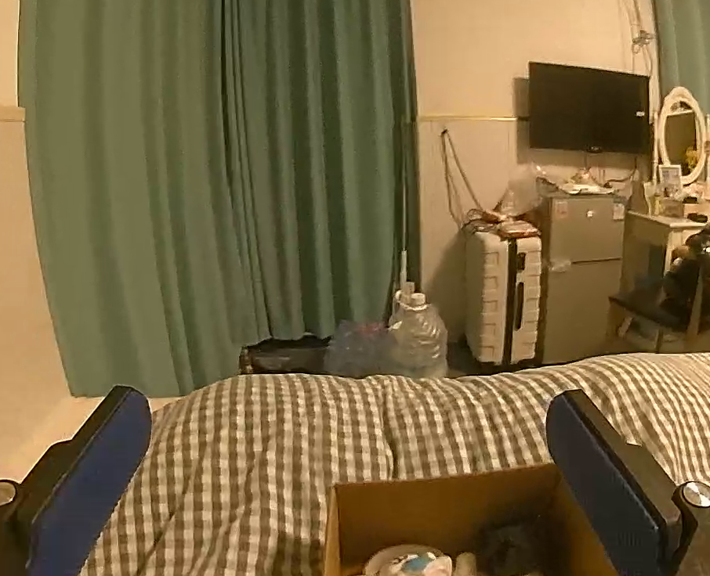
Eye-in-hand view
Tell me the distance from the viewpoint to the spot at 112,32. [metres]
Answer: Close to 1.032 m.
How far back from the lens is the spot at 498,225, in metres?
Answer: Depth: 2.099 m.
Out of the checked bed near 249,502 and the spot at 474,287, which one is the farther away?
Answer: The spot at 474,287 is further.
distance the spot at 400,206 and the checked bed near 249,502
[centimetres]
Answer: It comes to 213.2 cm.
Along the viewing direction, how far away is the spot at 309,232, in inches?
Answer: Looks like 95.8 in.
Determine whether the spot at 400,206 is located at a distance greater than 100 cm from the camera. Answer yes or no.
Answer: Yes.
